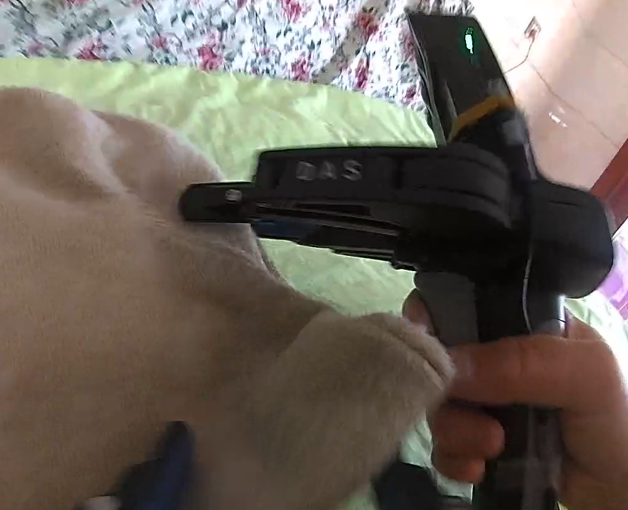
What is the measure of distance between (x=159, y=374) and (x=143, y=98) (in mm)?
289

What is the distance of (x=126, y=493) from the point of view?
0.070 m

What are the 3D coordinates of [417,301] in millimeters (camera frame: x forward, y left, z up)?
(135, -37, -16)

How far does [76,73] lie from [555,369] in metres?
0.416

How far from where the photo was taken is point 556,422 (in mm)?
110

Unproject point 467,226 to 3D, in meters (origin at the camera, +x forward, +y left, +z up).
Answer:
(0.103, -0.043, 0.009)

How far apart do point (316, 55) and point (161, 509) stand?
56.9 centimetres

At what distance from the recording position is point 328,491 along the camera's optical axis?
83 millimetres

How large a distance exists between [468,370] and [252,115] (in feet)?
1.083

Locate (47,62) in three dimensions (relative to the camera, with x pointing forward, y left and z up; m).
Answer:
(0.282, 0.248, 0.206)

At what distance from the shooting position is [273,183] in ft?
0.371

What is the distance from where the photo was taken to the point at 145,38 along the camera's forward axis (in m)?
0.354

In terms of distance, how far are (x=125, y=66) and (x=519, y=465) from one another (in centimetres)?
44.5

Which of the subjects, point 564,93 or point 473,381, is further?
point 564,93

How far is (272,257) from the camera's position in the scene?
0.805 feet

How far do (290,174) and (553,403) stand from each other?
111 millimetres

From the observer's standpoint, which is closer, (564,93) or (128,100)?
(128,100)

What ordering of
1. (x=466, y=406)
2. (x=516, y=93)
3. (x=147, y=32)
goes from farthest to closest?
(x=516, y=93) > (x=147, y=32) > (x=466, y=406)

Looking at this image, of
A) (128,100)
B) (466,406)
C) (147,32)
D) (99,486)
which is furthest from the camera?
(147,32)

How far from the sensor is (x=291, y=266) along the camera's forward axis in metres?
0.247

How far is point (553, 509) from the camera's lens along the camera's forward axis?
9.6 cm

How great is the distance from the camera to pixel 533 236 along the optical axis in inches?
3.87

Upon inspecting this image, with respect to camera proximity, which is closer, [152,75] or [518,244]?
[518,244]
